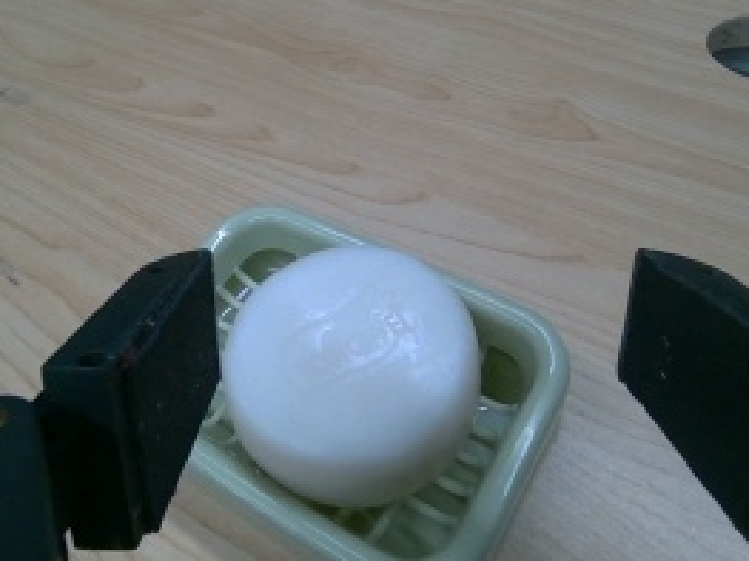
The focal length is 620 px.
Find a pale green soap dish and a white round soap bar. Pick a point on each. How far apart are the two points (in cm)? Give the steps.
Pale green soap dish: at (408, 548), depth ~ 14.9 cm
White round soap bar: at (351, 354), depth ~ 15.1 cm
Difference in the image plane ~ 4.9 cm
Depth difference = 15.1 - 14.9 = 0.2 cm
Distance = sqrt(difference in the image plane**2 + depth difference**2) = sqrt(4.9**2 + 0.2**2) = 4.9 cm
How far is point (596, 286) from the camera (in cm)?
21.5
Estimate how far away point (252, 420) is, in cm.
14.7
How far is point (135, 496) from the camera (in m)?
0.070
